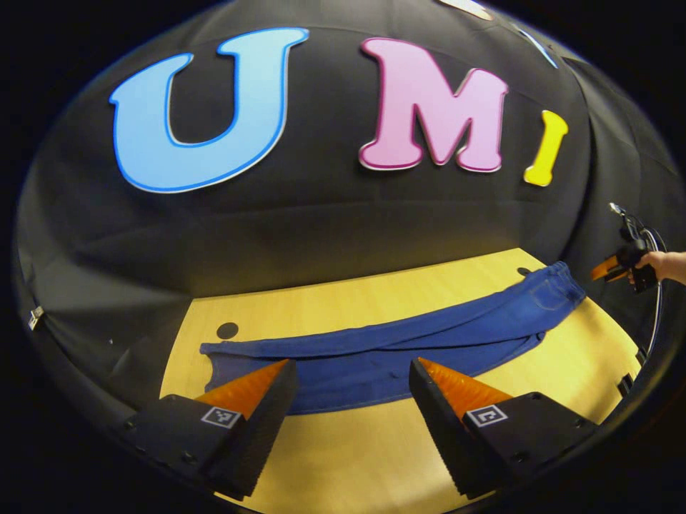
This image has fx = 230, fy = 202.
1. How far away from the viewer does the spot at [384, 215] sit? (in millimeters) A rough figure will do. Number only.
455
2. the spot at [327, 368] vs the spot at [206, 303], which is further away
spot at [206, 303]
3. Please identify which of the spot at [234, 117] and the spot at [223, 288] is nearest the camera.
spot at [234, 117]
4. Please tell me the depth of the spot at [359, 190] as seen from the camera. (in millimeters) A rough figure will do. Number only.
396
